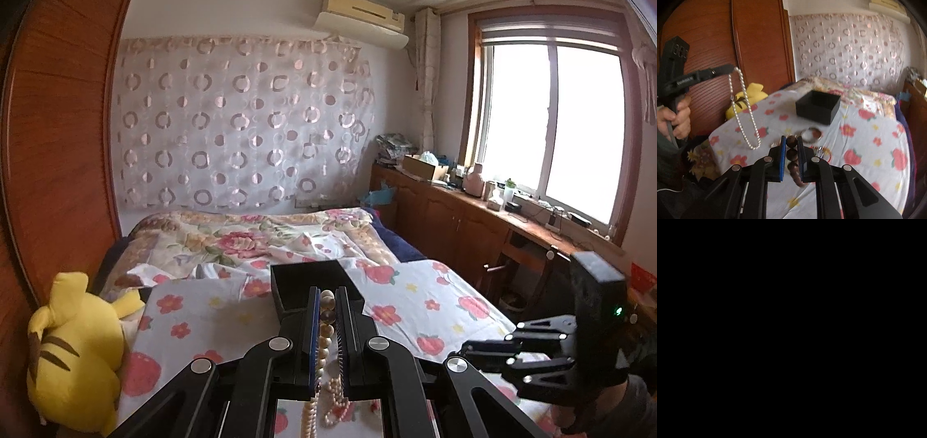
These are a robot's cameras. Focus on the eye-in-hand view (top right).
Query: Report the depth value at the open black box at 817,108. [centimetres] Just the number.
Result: 30.3
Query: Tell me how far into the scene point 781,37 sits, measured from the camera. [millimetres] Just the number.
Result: 1065
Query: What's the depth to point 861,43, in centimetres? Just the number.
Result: 122.0
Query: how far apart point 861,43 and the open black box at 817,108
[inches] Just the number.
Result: 76.4
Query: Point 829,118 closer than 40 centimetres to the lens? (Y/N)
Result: Y
